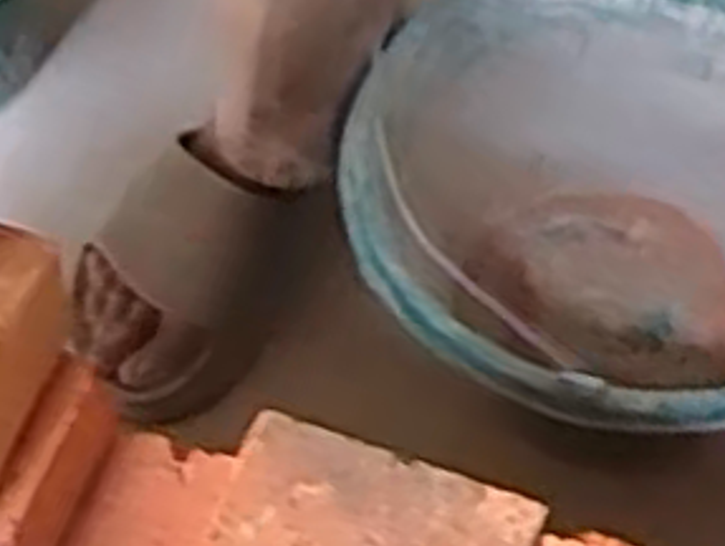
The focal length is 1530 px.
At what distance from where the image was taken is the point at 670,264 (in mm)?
892

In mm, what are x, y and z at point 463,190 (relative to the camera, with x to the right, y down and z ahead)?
(57, -46, 885)

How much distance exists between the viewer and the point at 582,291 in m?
0.88

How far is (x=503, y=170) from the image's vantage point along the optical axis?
2.931 feet

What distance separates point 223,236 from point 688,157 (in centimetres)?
25.8

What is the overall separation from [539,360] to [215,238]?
0.25m

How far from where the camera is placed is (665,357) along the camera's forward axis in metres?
0.86

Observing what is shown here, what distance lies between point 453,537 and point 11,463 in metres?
0.14

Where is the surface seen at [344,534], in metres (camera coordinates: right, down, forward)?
(-0.005, 0.080, 0.465)

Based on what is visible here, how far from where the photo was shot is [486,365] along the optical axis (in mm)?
693

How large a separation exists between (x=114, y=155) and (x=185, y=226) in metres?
0.07

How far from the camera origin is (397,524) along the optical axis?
46.5cm

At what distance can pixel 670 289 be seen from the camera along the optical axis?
0.89m

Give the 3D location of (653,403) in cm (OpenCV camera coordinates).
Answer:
(12.6, 5.7, 67.1)

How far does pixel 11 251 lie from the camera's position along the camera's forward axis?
1.517 feet

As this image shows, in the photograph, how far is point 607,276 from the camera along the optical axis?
88.8 cm
